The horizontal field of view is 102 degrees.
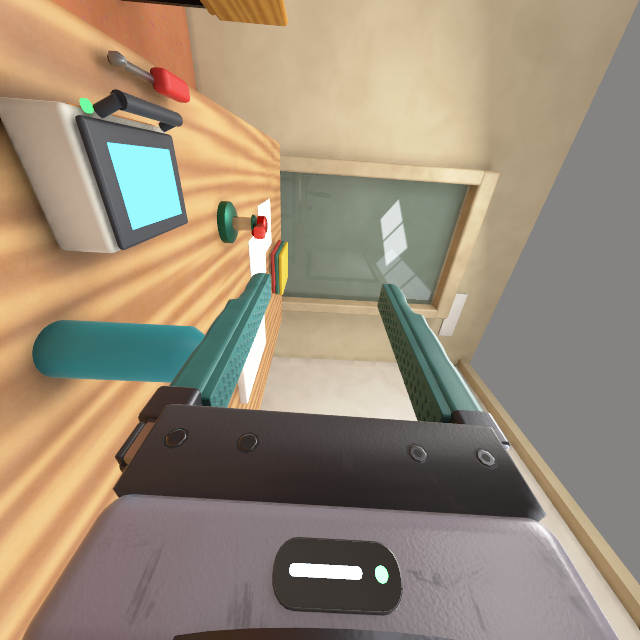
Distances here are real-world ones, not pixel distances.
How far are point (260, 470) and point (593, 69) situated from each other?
361.1 centimetres

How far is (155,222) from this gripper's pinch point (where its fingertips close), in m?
0.263

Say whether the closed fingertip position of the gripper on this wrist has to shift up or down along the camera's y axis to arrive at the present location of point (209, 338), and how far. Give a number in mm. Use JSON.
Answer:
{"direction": "down", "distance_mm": 27}

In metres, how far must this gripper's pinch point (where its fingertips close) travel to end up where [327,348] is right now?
3.329

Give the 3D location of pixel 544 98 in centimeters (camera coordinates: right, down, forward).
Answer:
(187.9, -185.4, 214.8)

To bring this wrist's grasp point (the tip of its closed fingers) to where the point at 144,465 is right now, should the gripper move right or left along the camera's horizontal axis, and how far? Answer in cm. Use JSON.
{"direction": "left", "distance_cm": 3.7}

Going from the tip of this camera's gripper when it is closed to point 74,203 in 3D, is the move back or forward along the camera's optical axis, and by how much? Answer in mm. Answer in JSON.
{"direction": "forward", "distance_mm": 66}

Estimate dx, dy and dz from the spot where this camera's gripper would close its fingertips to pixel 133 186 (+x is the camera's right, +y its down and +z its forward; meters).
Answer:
(-0.196, -0.119, 0.098)

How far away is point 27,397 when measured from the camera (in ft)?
0.772

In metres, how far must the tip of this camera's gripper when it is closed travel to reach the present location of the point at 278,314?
1.880

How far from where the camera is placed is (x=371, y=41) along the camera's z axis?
1.971 meters

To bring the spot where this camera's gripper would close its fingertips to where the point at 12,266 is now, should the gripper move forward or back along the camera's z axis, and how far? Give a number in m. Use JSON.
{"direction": "forward", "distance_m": 0.051}

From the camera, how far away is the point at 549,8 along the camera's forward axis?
1.887 m

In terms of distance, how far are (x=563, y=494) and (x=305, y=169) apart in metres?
3.455

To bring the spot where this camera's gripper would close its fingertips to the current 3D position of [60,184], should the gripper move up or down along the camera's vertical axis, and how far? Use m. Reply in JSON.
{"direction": "up", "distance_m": 0.100}

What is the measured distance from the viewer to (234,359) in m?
0.098

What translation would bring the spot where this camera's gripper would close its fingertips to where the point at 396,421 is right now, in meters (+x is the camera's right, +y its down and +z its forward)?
(0.015, 0.044, -0.104)

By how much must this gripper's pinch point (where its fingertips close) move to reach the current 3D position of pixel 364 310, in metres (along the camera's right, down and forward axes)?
(0.509, -0.090, 2.790)

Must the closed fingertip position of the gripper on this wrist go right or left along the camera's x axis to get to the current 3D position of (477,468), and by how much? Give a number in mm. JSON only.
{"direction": "right", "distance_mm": 30}

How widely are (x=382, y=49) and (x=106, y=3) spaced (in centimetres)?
179.3
